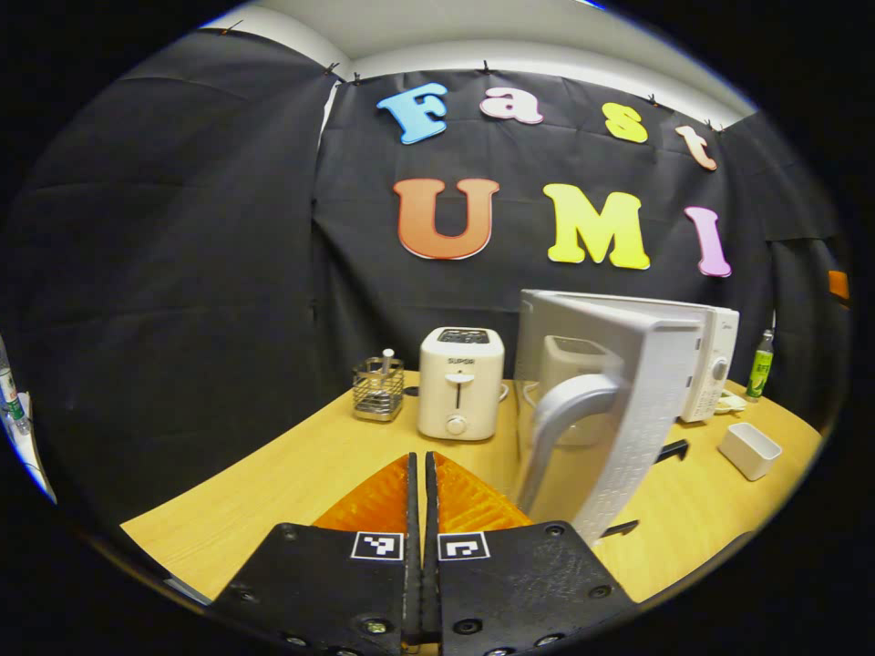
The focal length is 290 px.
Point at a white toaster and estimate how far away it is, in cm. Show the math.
Location: (460, 367)
Endpoints: (419, 381), (501, 385)
Apparent span = sqrt((501 - 419)^2 + (385 - 381)^2) = 82 px
Physical span: about 11.4 cm
Distance from the camera = focal length * physical span / apparent span = 290 * 11.4 / 82 = 40.3 cm
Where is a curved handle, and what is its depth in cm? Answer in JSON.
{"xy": [581, 397], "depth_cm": 11.3}
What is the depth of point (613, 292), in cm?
71.4
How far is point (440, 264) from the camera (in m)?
0.78
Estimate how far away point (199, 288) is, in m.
0.50
